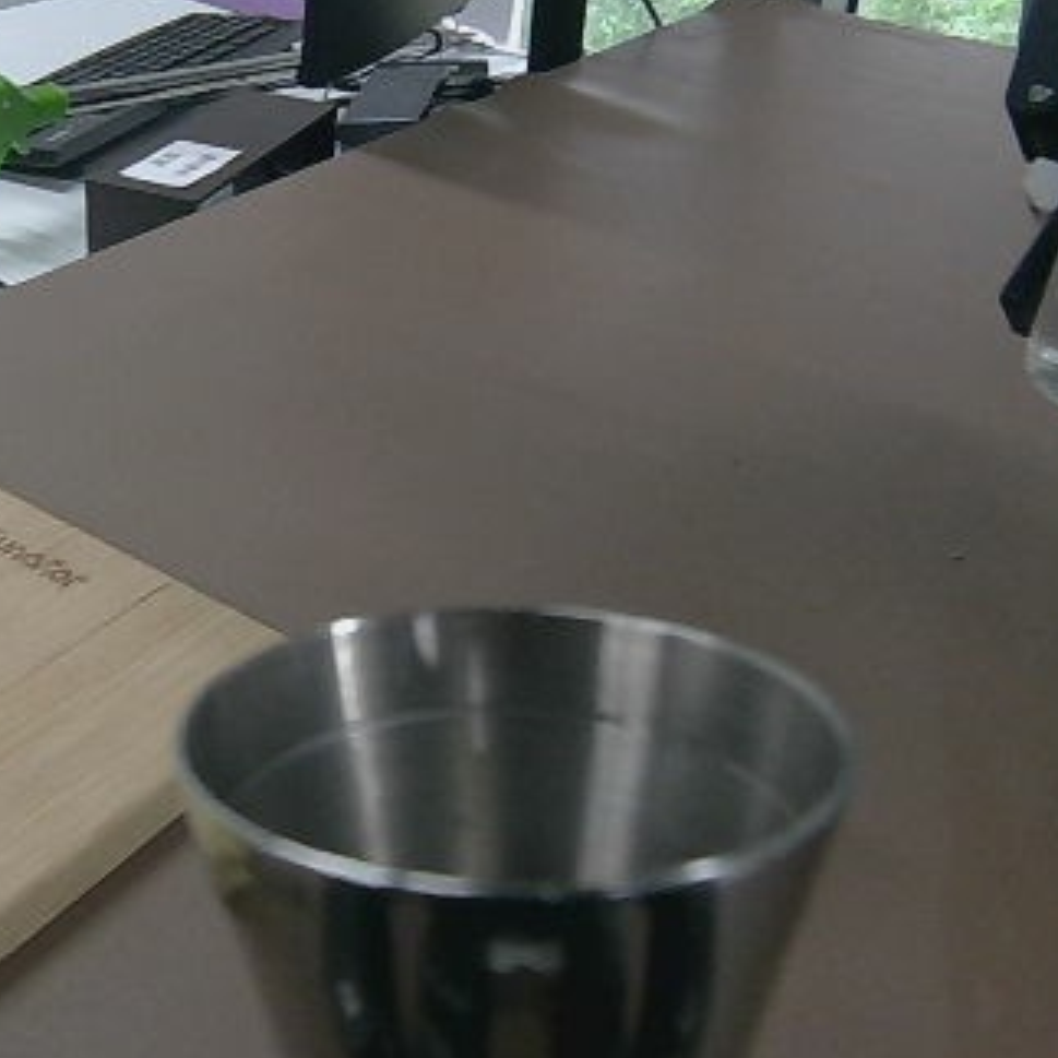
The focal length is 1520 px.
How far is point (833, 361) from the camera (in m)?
0.716
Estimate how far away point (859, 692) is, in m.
0.498
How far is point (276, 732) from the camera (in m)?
0.176
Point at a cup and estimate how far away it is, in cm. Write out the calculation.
Location: (515, 843)
Endpoints: (221, 899), (804, 899)
Size in the image = 804 - 221 = 583 px
True size ~ 6.2 cm
Depth = focal length * true size / size in the image = 1520 * 6.2 / 583 = 16.2 cm
